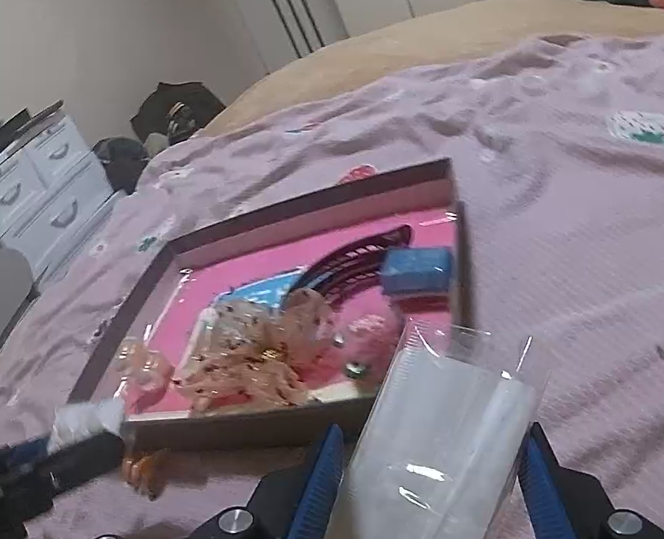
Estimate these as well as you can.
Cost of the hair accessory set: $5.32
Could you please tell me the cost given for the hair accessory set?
The hair accessory set costs $5.32.
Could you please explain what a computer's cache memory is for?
Cache memory keeps frequently used data close to the processor so it can be accessed more quickly.
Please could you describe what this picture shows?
A gripper holds a clear plastic packet with white contents over a pinkish patterned bedspread, near a shallow container of hair accessories and other small items, with a white chest of drawers in the background.
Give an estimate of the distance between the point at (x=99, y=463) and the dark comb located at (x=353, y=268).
20.6 cm
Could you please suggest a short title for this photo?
Box of Accessories on a Bed
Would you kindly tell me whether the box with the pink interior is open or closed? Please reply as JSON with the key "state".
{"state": "open"}
